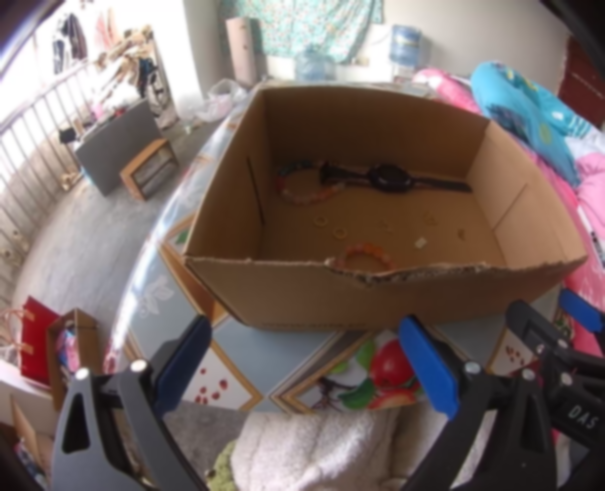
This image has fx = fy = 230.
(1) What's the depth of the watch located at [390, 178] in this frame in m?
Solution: 0.253
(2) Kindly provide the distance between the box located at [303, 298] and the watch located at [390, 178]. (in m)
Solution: 0.206
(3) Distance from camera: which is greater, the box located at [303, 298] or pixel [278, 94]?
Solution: pixel [278, 94]
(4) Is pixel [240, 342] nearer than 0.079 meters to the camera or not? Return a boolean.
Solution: False
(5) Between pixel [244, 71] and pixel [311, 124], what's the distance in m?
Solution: 1.916
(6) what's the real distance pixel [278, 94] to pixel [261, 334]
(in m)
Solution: 0.240
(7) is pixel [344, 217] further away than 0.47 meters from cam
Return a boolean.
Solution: False
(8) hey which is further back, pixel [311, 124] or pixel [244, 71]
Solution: pixel [244, 71]
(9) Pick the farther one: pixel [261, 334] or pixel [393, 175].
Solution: pixel [393, 175]
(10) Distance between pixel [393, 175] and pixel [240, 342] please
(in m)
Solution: 0.247
